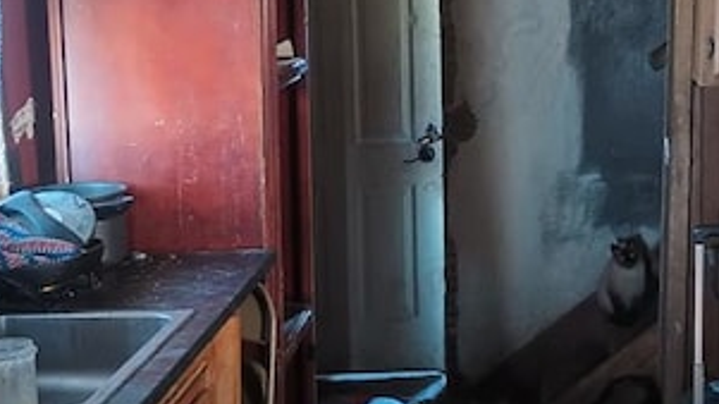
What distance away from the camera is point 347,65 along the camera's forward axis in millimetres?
4413

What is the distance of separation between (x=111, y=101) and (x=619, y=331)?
6.36ft

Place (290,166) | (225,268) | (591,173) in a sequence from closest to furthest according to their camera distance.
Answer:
(225,268) < (290,166) < (591,173)

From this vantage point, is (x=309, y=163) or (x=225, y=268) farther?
(x=309, y=163)

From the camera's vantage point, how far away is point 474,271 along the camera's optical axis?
4338 mm

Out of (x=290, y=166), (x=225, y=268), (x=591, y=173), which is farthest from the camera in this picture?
(x=591, y=173)

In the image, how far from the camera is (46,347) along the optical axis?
2.50 meters

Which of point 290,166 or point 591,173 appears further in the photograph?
point 591,173

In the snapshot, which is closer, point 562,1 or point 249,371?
point 249,371

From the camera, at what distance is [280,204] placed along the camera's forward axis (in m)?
3.25

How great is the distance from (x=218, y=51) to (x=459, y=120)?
4.74 feet

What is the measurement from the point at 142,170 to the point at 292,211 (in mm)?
597

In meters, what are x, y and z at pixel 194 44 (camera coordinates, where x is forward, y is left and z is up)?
(2.95, 0.38, 0.37)

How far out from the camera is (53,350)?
250 centimetres

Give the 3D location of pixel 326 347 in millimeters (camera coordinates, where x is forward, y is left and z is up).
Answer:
(4647, 122, -528)

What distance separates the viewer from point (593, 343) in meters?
4.25

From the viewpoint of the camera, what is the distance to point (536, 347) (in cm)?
433

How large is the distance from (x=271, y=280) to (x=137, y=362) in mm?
951

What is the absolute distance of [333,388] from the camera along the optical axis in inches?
180

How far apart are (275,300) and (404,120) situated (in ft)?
4.74

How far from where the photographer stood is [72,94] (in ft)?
9.90

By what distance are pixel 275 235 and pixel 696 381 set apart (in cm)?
110

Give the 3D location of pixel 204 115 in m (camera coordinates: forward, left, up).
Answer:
(2.98, 0.37, 0.20)
